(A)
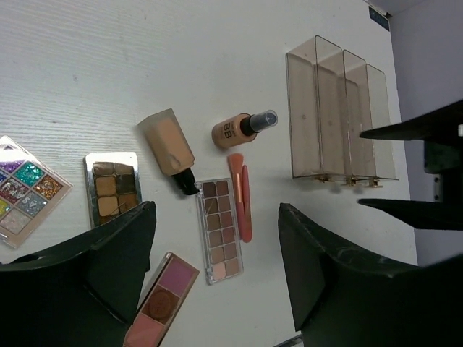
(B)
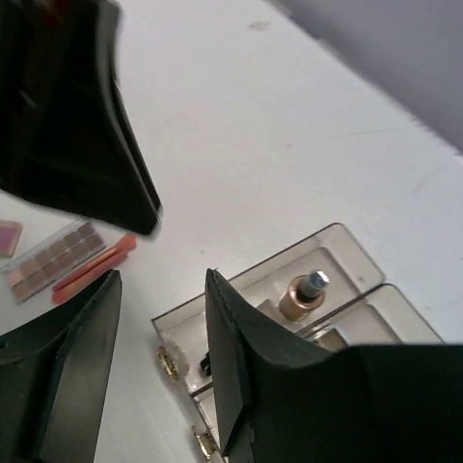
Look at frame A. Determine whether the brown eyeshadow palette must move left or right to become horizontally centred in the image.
Right
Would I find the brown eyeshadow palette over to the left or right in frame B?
Left
